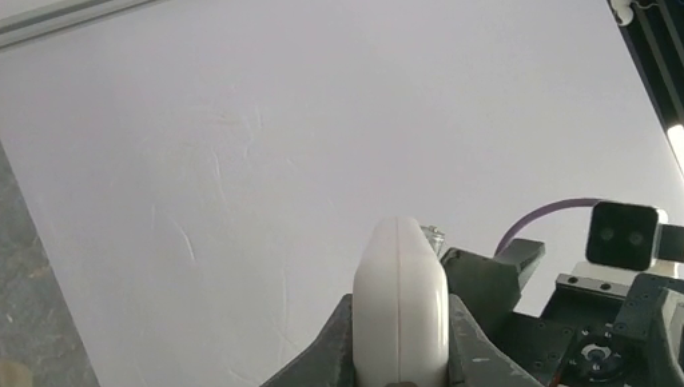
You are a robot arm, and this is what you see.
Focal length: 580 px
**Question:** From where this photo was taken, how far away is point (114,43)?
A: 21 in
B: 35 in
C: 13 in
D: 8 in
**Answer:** B

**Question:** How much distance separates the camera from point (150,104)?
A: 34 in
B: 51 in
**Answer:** A

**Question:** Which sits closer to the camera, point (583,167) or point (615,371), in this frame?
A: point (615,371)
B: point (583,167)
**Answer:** A

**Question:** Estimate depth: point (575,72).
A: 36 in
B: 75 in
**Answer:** A

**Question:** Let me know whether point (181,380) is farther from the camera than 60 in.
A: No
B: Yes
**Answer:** A

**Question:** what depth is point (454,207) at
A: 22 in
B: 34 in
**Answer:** B

